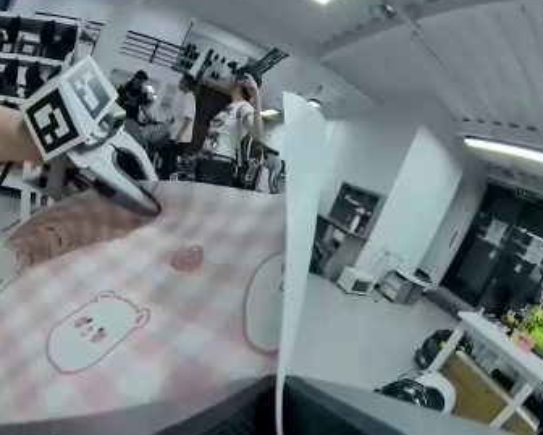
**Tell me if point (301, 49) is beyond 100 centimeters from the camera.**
Yes

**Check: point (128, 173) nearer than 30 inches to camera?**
Yes

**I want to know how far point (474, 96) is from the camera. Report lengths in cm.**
It's 214 centimeters away.

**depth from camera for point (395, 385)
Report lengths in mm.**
926 millimeters or so.

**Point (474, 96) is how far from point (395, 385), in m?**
Roughly 3.00 meters.

